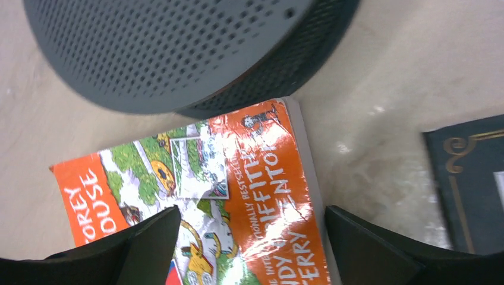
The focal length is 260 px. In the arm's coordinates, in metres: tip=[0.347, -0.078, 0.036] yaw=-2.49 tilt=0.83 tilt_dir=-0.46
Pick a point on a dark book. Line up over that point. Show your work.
Dark book: at (464, 145)
Where the gripper would land: (252, 209)
Offset right in the image ≈ 0.103 m
Offset up in the image ≈ 0.036 m
Image right, in the arm's axes = (cos(yaw), sin(yaw)) = (cos(-2.49), sin(-2.49)) = (-0.795, -0.606)
Image up, in the arm's axes = (-sin(yaw), cos(yaw)) = (0.606, -0.795)
Move = offset right × image right + offset up × image up = 0.103 × (-0.795, -0.606) + 0.036 × (0.606, -0.795) = (-0.060, -0.091) m
Target = tip + move = (0.347, -0.078) + (-0.060, -0.091) = (0.287, -0.169) m
Distance to move = √((-0.060)² + (-0.091)²) = 0.109 m
Already lined up (within 0.02 m)? 0.109 ≥ 0.02, so no
